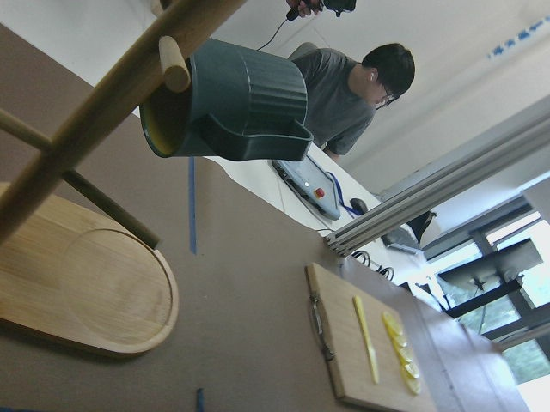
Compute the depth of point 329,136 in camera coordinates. 198 cm, roughly.
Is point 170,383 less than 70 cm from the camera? yes
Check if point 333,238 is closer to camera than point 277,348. no
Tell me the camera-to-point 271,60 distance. 28 cm from the camera.
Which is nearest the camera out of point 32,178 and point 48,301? I'd say point 32,178.
